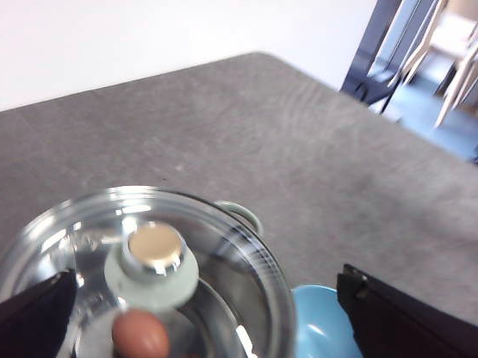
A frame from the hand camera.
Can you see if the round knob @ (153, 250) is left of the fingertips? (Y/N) Y.
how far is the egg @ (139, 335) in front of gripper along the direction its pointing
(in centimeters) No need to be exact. 17 cm.
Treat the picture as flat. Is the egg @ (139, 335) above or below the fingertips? Below.
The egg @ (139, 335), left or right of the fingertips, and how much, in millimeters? 61 mm left.
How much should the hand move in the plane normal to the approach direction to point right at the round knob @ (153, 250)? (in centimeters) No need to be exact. 4 cm left, 6 cm down.
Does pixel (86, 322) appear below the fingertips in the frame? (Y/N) Y.
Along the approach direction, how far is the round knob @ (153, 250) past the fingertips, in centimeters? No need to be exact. 14 cm.
